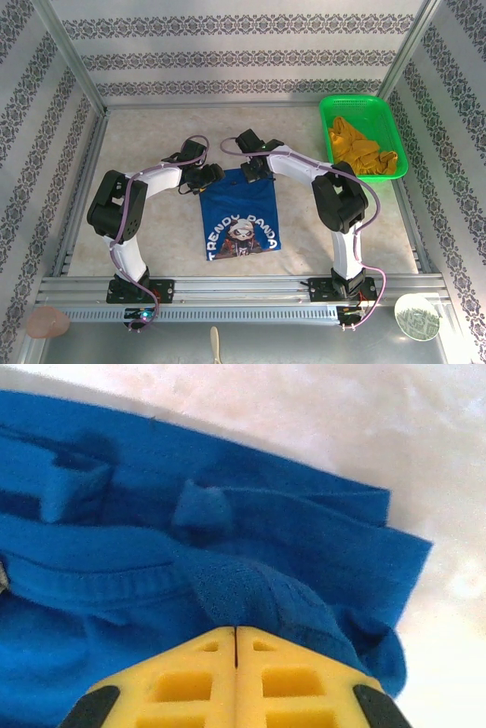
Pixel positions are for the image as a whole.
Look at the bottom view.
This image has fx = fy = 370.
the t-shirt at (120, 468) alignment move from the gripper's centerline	1.5 inches to the left and 1.2 inches up
